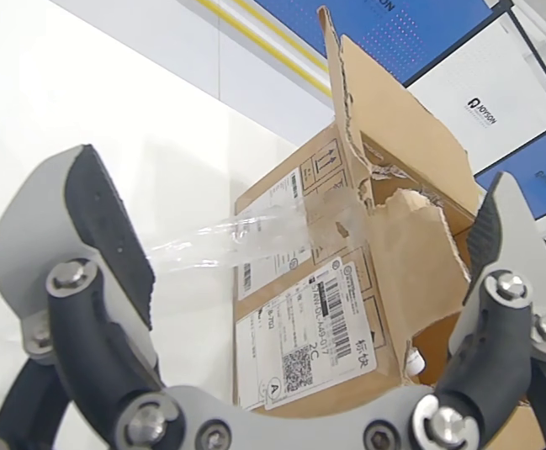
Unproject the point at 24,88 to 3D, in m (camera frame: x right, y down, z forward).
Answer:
(-0.218, -0.117, 0.343)

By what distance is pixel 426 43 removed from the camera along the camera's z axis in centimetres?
233.9

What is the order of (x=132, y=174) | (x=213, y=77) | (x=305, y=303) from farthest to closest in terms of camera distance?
(x=213, y=77), (x=132, y=174), (x=305, y=303)

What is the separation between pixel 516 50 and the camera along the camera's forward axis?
2398 millimetres

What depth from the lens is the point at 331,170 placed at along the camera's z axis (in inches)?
13.81

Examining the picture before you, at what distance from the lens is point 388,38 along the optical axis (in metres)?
2.295

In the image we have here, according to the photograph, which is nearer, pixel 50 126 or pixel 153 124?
pixel 50 126

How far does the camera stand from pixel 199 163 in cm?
45.5

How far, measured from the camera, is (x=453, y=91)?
2.674m

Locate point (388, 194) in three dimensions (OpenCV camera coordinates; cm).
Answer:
(13.7, -3.5, 47.2)

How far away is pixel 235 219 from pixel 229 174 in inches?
3.54

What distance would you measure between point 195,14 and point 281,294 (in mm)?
1837

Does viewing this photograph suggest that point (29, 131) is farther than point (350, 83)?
No

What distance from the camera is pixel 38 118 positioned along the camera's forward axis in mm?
341

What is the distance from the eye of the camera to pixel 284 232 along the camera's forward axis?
14.50 inches

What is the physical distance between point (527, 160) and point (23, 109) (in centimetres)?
388.6

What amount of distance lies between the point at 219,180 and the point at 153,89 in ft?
0.433

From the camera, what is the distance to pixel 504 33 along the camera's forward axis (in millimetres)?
2291

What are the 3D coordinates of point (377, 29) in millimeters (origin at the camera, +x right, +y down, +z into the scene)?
(627, -1170, 2241)

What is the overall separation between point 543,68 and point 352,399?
10.214 ft

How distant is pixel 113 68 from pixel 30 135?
0.456 ft

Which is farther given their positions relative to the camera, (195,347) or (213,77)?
(213,77)

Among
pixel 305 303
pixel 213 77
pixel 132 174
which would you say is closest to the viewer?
pixel 305 303
